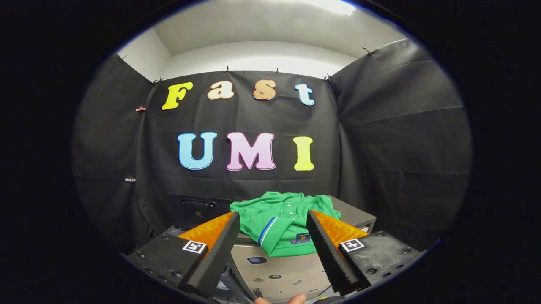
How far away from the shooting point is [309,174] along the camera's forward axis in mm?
1076

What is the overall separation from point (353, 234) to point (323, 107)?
1.315 meters

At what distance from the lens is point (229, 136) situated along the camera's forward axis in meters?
0.998

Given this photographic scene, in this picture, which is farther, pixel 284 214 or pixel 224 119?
pixel 224 119

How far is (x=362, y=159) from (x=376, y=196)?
33.9 cm

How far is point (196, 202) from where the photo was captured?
1.780 feet

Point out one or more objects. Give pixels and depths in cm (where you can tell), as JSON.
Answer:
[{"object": "white ceiling fixture", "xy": [334, 5]}, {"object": "black cloth wall", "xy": [397, 126]}, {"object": "crumpled green polo shirt", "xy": [283, 219], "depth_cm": 30.2}, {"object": "washer", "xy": [274, 270]}]

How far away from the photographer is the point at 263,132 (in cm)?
105.5

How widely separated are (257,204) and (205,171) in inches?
26.82

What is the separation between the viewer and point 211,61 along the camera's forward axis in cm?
109.3

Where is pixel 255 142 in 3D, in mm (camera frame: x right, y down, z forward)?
(-141, -131, 1034)

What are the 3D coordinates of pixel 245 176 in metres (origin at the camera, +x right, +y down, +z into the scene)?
(-0.210, 0.157, 0.988)

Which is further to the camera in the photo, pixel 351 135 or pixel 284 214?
pixel 351 135

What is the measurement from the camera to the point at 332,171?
1.091 meters

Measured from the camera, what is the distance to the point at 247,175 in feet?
3.252

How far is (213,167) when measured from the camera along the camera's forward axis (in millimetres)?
949

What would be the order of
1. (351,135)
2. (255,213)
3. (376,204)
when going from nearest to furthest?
(255,213) → (376,204) → (351,135)

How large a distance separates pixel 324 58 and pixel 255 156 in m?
1.703
